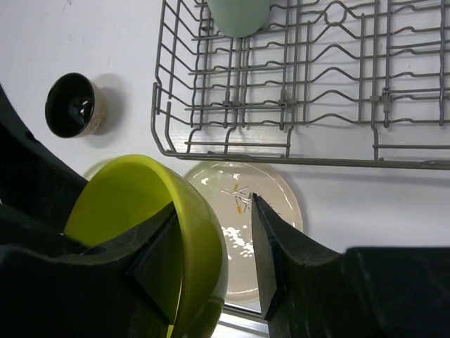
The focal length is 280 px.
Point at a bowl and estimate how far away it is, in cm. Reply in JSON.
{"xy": [133, 186], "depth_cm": 16.5}
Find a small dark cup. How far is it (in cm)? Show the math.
Pixel: (75, 105)
Endpoints: (50, 89), (97, 127)
Size in the image = sqrt((97 - 50)**2 + (127 - 89)**2) = 60 px
Actual size ~ 11.0 cm
Distance = focal length * actual size / size in the image = 280 * 11.0 / 60 = 51.3 cm
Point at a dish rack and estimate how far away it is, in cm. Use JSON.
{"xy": [338, 84], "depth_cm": 37.3}
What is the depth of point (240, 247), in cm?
39.6
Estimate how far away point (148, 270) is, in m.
0.074
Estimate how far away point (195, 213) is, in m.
0.118
